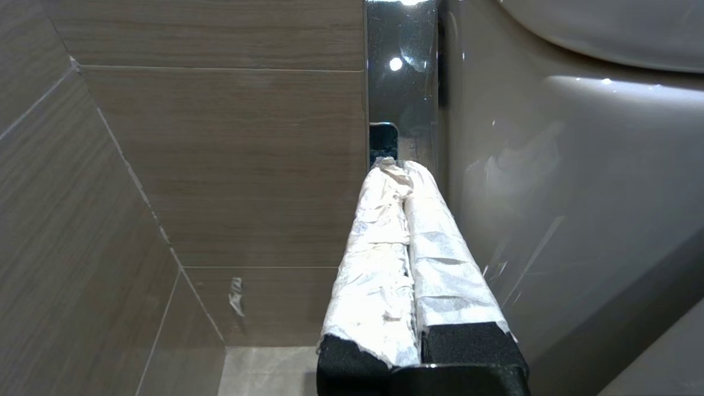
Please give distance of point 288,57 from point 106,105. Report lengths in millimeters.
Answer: About 192 mm.
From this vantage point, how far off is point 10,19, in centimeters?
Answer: The depth is 31.2 cm.
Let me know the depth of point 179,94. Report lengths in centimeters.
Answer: It's roughly 37.8 cm from the lens.
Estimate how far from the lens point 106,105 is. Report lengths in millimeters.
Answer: It's 384 mm away.
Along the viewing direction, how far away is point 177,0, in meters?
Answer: That's 0.309 m.
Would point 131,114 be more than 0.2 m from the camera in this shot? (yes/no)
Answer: yes
